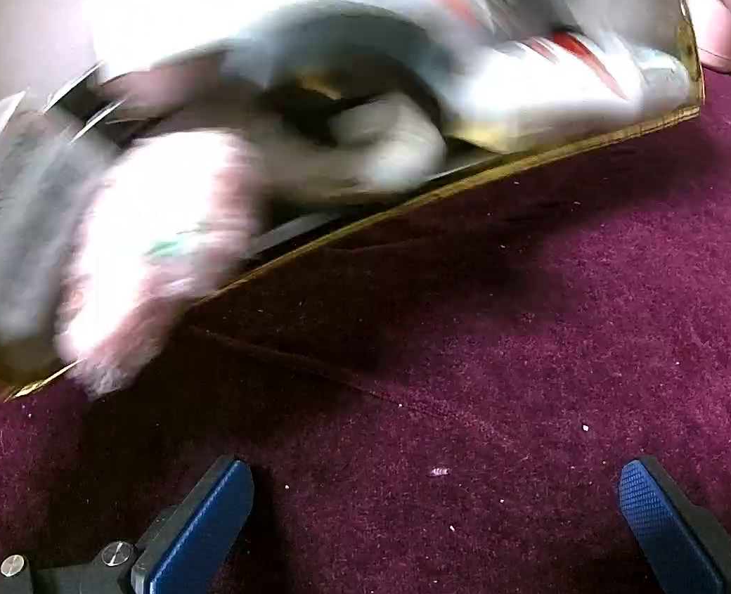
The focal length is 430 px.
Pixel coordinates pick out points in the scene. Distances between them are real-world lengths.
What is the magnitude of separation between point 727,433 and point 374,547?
0.374ft

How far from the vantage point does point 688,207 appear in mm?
157

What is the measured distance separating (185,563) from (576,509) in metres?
0.097

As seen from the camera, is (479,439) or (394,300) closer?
(479,439)

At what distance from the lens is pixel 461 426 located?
114 millimetres

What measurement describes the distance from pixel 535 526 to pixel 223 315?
12.3cm

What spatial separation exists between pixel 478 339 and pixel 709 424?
3.23 inches

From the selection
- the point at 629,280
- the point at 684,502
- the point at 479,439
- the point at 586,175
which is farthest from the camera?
the point at 586,175

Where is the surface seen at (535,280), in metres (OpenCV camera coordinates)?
(0.059, -0.006, 0.142)

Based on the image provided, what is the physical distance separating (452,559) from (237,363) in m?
0.090

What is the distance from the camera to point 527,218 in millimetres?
161

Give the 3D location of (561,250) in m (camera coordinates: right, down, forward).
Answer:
(0.073, -0.019, 0.149)

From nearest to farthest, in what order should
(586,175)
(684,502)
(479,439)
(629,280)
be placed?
(684,502) → (479,439) → (629,280) → (586,175)

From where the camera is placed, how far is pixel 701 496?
86mm

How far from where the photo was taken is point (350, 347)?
0.136m

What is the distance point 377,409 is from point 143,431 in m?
0.081

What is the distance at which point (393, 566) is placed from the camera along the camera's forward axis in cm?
9.3

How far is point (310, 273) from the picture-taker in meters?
0.158

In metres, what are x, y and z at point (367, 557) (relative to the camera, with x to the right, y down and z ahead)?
(-0.002, 0.066, 0.096)

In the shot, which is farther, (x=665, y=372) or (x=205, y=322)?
(x=205, y=322)

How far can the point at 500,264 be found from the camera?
149 millimetres

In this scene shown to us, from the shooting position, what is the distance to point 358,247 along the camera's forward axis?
163 millimetres
